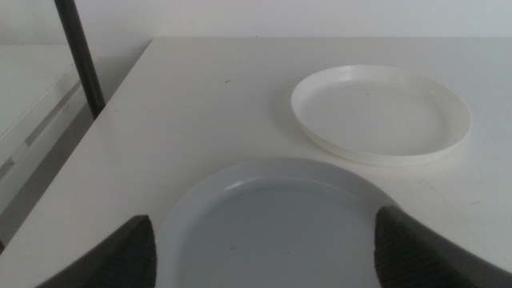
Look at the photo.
Q: Which way and how far, horizontally and vertically, to line the fingers up with the dark upright pole seen at (81, 56)? No need to be exact.
A: 0.20 m to the left, 0.02 m up.
Q: The grey bowl seen at (280, 224) sits on which side of the fingers, left or right?
A: Right.
Q: Which side would I find the white bowl seen at (380, 113) on relative to my fingers, left or right?
A: Right.
Q: How much more forward travel do the fingers need to be level with the dark upright pole seen at (81, 56)? No need to be exact.
A: About 0.31 m.
Q: Approach-axis distance from fingertips to the grey bowl seen at (280, 224), please. No need to be exact.
A: About 0.15 m.
Q: Depth of the white bowl seen at (380, 113) from the viewer? No need to be exact.
A: About 0.42 m.
